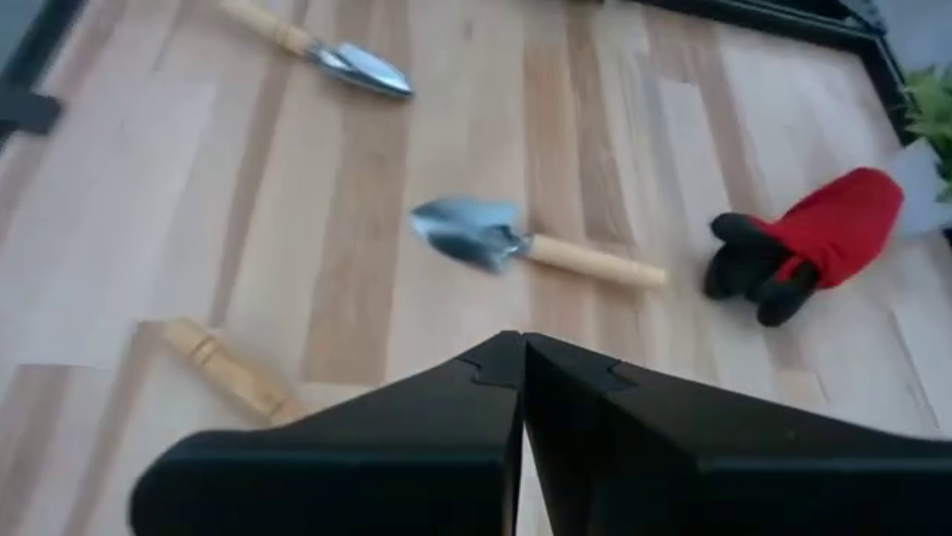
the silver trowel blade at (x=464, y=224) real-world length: 73 millimetres
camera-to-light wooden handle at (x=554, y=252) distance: 319 millimetres
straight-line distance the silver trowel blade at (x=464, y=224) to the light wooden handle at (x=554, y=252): 62 millimetres
